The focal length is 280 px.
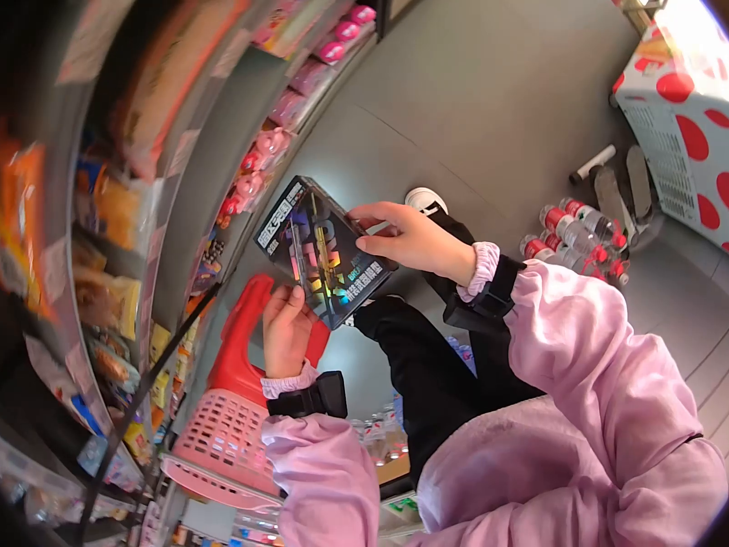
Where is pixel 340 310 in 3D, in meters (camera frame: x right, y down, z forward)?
(-0.029, 0.044, 0.334)

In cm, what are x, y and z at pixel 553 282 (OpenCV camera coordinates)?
(17.2, 0.9, 21.4)

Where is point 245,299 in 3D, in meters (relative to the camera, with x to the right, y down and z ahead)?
(-0.399, 0.088, 0.885)

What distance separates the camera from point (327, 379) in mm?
338

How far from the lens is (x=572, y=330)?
0.618 ft

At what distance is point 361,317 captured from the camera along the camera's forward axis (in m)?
0.934

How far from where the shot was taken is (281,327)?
330 millimetres

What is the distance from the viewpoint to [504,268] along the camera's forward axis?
0.764ft

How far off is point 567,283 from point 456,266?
0.394 feet

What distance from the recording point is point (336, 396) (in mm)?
334

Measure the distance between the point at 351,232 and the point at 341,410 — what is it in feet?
0.736

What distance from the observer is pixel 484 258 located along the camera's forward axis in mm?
234

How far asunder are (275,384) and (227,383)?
44.0 centimetres

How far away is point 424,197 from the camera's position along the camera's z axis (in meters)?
0.765

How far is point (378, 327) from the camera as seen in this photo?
852 millimetres
